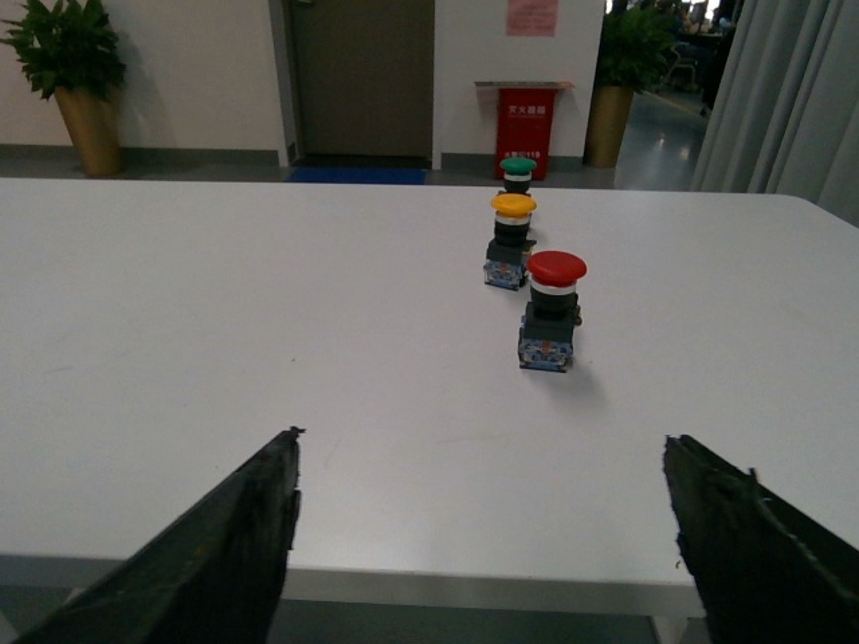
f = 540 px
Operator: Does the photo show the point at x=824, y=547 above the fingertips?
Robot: no
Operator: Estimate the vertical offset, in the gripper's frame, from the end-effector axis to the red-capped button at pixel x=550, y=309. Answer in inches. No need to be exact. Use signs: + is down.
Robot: 4
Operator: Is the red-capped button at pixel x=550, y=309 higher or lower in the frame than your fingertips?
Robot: higher
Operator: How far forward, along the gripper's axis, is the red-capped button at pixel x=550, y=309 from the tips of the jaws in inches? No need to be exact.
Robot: 9
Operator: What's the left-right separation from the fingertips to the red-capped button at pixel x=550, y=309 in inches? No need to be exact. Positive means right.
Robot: 3
